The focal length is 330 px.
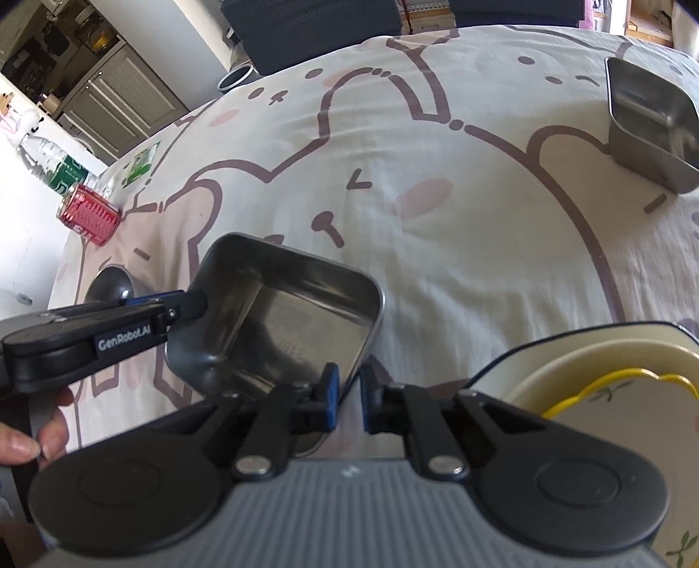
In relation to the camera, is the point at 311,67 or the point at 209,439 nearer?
the point at 209,439

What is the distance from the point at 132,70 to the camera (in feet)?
4.517

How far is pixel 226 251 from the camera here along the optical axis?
201 mm

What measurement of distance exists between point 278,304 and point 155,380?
15.4cm

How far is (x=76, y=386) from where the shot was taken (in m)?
0.298

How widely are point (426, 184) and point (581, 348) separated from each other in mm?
165

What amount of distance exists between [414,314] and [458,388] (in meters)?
0.053

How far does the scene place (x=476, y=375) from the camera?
0.456 ft

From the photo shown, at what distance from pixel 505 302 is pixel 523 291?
0.047 ft

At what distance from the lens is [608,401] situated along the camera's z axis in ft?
0.340

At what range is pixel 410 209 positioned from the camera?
227 millimetres

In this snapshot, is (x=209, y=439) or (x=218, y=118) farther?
(x=218, y=118)

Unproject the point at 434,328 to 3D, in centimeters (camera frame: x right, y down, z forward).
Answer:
(5.2, 2.0, 19.2)

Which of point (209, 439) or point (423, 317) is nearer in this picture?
point (209, 439)

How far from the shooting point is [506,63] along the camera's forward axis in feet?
0.834

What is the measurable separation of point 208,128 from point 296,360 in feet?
1.189

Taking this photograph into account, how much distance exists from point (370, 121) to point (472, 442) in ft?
0.939

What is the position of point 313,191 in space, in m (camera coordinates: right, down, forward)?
(-0.031, -0.089, 0.264)

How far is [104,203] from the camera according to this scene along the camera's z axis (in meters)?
0.353

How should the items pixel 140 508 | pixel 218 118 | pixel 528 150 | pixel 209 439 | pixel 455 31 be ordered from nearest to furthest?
1. pixel 140 508
2. pixel 209 439
3. pixel 528 150
4. pixel 455 31
5. pixel 218 118

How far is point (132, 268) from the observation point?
1.053 ft

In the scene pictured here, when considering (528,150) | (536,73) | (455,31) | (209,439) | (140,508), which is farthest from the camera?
(455,31)

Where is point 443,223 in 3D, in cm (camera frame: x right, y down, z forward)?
(6.5, -5.0, 21.5)
